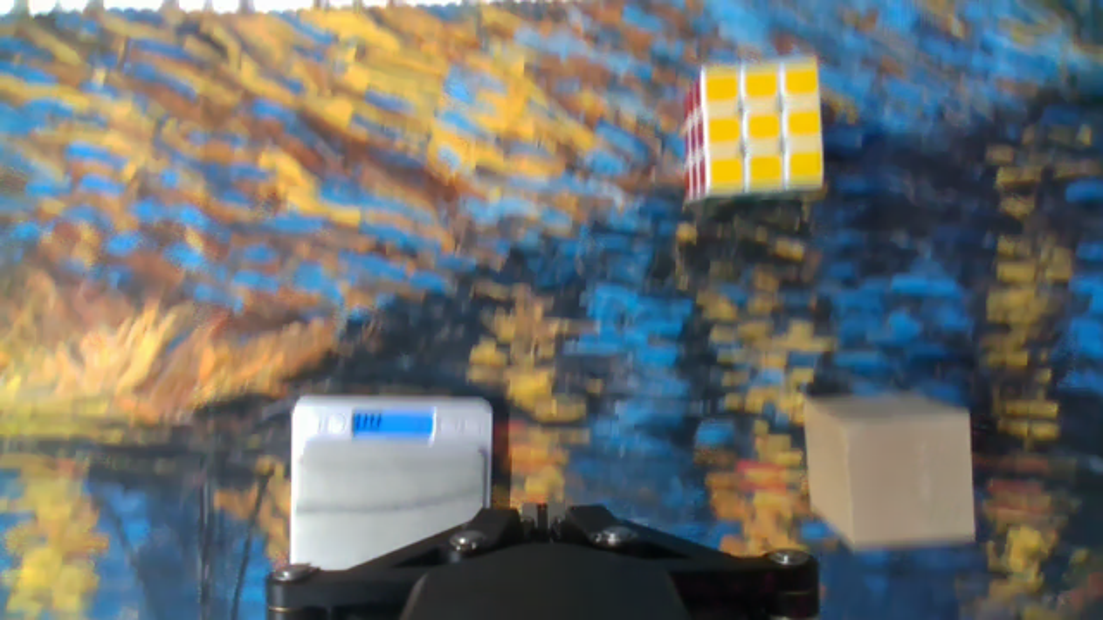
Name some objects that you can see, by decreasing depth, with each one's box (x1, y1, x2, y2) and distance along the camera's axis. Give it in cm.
white digital scale: [290, 396, 493, 570]; 41.1 cm
brown cardboard box: [805, 394, 975, 549]; 36.5 cm
Rubik's cube: [682, 57, 824, 202]; 36.5 cm

